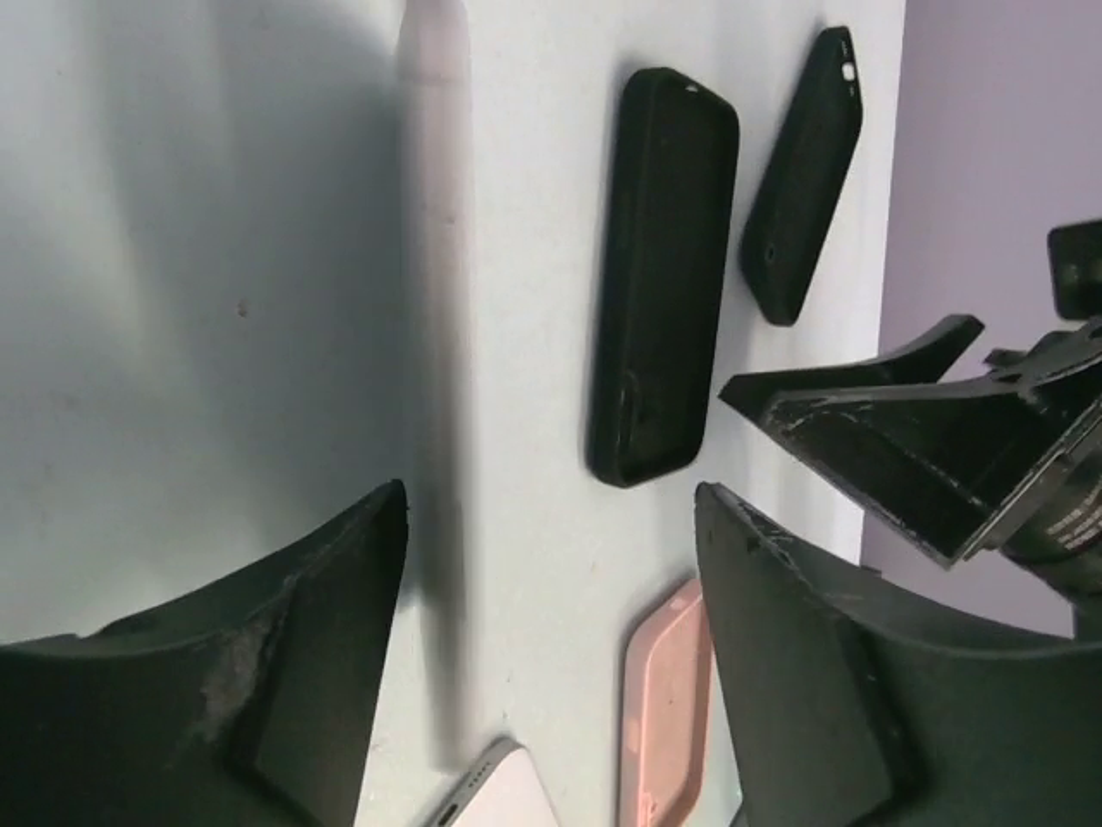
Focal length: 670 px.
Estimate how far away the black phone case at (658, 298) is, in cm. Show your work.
Physical size ≈ 15.0 cm
Opposite edges: (639, 481), (683, 77)
Apparent size = √((683 - 639)² + (481 - 77)²) = 406 px
Distance from the camera = focal length · physical size / apparent size = 670 · 15.0 / 406 = 24.8 cm
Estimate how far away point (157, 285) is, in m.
0.126
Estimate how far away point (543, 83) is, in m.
0.196
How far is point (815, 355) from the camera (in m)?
0.445
